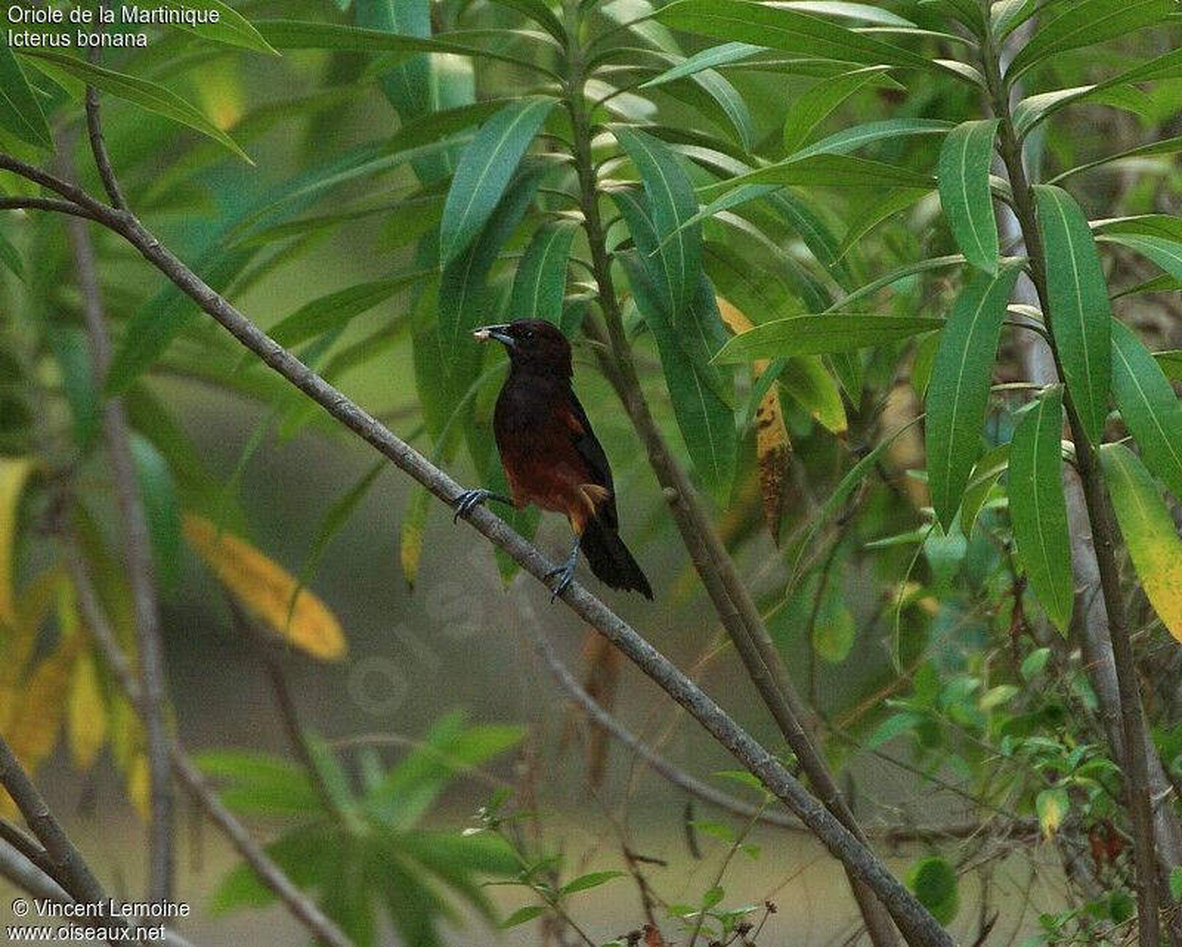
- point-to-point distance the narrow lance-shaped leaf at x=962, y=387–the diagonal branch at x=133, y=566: 0.9 m
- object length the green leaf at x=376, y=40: 0.2 m
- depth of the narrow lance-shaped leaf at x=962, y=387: 1.1 m
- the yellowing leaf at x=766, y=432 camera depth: 1.3 m
